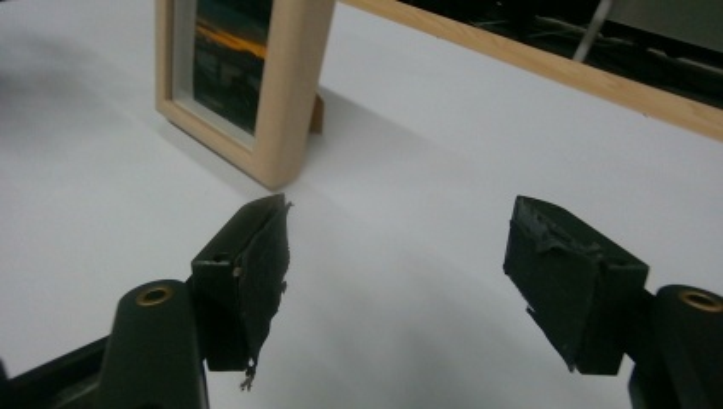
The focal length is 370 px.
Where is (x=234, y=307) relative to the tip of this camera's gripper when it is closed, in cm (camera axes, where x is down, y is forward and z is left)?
(1.3, -4.2, 3.3)

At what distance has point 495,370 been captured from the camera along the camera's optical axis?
168 millimetres

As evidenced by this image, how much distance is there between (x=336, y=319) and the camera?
0.182 meters

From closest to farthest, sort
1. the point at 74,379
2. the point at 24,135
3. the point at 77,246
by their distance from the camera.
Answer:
the point at 74,379 < the point at 77,246 < the point at 24,135

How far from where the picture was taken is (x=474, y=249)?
212mm

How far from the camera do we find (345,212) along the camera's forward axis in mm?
227

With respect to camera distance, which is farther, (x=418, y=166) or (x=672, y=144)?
(x=672, y=144)

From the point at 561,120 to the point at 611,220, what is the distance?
4.12 inches

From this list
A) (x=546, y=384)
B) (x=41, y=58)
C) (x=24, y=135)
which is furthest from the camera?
(x=41, y=58)

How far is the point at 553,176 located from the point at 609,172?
4.3 cm

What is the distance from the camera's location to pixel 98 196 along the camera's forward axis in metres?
0.227

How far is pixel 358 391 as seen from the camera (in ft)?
0.528

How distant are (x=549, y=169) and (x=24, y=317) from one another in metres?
0.315

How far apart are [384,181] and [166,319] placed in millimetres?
194

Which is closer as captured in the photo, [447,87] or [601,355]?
[601,355]

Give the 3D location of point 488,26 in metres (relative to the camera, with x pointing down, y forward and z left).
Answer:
(-0.853, 1.769, -0.613)

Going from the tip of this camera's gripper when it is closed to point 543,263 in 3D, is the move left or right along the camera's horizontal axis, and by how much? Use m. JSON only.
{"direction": "right", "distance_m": 0.033}

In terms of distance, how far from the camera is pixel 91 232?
0.687 ft

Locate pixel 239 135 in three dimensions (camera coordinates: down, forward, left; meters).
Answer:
(-0.044, 0.238, 0.078)

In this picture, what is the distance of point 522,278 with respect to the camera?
0.093 meters

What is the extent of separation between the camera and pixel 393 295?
0.628 ft

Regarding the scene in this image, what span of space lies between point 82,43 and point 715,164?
548 mm

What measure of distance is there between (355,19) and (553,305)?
40.3cm

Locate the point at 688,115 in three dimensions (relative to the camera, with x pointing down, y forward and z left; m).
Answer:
(-0.083, 0.344, -0.306)

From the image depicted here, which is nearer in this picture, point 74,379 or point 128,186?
point 74,379

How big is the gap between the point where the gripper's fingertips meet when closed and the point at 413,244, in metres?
0.104

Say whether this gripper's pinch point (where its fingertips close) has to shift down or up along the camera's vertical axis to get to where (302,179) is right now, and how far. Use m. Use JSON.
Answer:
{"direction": "up", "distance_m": 0.022}
